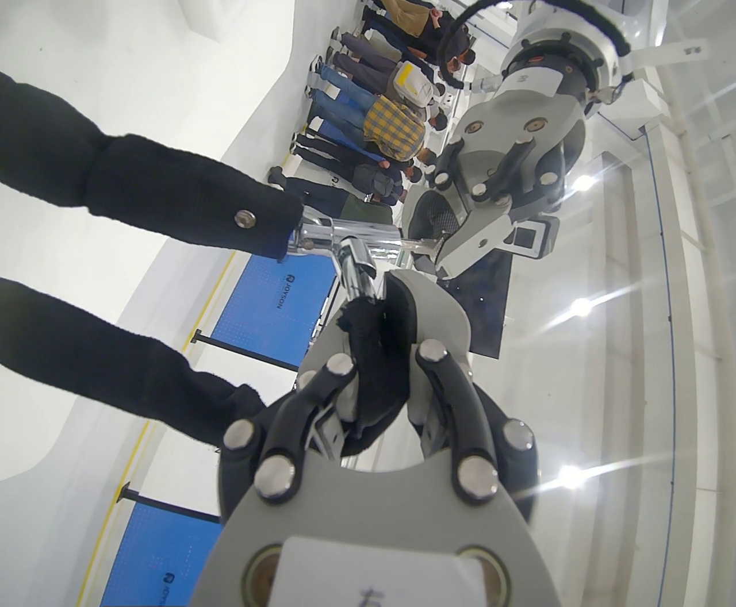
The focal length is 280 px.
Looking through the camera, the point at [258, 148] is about 2.36 m away.
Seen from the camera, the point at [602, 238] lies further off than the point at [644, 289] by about 0.62 m.
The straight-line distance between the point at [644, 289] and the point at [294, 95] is 3.81 m.
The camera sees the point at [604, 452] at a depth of 2.18 m.
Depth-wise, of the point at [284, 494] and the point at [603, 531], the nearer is the point at [284, 494].
